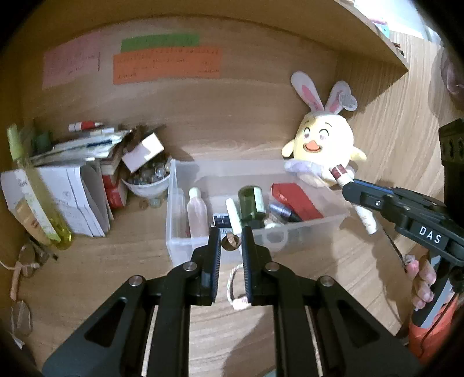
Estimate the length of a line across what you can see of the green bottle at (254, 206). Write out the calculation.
True size: about 4.1 cm
Edge pixels: (238, 208), (264, 206)
Size in pixels = sqrt((264 - 238)^2 + (208 - 206)^2) = 26 px
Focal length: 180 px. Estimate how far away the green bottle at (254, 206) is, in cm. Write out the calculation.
Distance = focal length * true size / size in pixels = 180 * 4.1 / 26 = 28.4 cm
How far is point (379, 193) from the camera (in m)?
0.117
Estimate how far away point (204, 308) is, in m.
0.178
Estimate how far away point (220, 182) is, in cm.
33.2
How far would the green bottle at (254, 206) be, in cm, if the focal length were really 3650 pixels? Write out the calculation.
Distance = focal length * true size / size in pixels = 3650 * 4.1 / 26 = 575.6 cm
